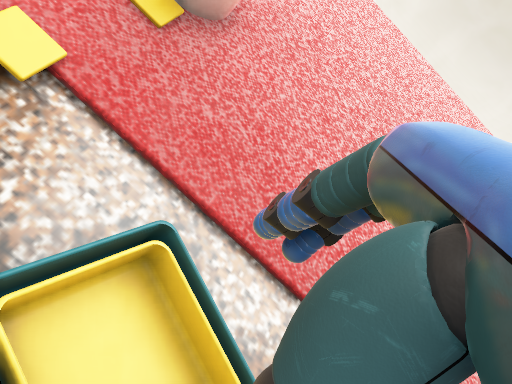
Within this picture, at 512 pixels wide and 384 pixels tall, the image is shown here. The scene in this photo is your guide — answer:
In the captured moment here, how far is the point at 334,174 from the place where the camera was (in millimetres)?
156

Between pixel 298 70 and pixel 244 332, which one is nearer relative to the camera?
pixel 244 332

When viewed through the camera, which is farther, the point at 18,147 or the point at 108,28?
the point at 108,28

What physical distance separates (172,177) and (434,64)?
3.257 m

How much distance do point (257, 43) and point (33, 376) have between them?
37.4 centimetres

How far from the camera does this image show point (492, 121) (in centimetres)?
331.1

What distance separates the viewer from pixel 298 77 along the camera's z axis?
51.4cm

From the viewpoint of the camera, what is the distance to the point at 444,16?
3038mm

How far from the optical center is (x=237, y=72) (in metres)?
0.447

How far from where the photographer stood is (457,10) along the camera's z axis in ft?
9.819

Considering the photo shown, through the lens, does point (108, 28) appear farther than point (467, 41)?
No

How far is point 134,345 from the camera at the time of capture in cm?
26.3

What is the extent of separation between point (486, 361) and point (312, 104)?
45.2 centimetres

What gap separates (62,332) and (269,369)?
17.3cm

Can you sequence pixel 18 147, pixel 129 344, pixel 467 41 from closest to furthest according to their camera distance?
1. pixel 129 344
2. pixel 18 147
3. pixel 467 41

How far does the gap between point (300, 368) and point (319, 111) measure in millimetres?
436

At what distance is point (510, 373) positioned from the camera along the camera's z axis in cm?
6.4

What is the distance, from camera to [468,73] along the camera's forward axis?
3.185 m

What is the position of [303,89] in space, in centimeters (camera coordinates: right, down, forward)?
(5.0, -10.7, 50.9)

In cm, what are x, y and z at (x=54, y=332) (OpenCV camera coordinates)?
(-10.0, 7.0, 24.0)

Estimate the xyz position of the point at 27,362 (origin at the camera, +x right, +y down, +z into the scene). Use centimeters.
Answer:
(-10.7, 8.0, 22.7)

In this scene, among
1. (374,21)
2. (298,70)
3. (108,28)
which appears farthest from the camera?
(374,21)
